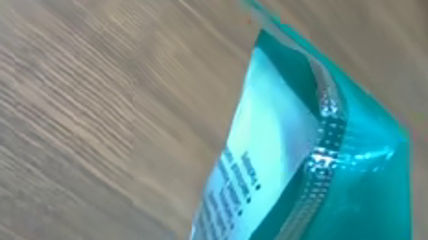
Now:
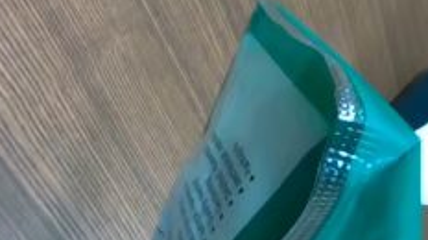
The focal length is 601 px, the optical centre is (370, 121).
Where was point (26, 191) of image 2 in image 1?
[136, 203]
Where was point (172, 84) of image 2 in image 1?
[232, 64]
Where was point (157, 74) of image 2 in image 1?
[214, 60]
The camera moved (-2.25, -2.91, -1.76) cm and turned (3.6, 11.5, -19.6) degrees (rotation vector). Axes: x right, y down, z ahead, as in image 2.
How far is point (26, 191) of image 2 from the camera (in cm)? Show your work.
Match in image 1: (136, 203)
Lens distortion: small
Corrected for the turn = (136, 203) rotated by (-3.6, -11.5, 19.6) degrees = (-40, 137)
Disparity in x = -40 - 26 = -66 px
Pixels from centre = -40 - 370 = -410 px
Depth = (focal length * move right - pixels from centre * move ahead) / disparity = (601 * (-2.25) - (-410) * (-1.76)) / (-66) = (-1352.25 - 721.6) / (-66) = -2073.85 / (-66) = 31.4 cm
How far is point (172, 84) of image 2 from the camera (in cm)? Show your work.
Match in image 1: (232, 64)
Lens distortion: small
Corrected for the turn = (232, 64) rotated by (-3.6, -11.5, 19.6) degrees = (124, 32)
Disparity in y = 32 - 84 = -52 px
Pixels from centre = 32 - 121 = -89 px
Depth = (focal length * move down - pixels from centre * move ahead) / disparity = (601 * (-2.91) - (-89) * (-1.76)) / (-52) = (-1748.91 - 156.64) / (-52) = -1905.55 / (-52) = 36.6 cm
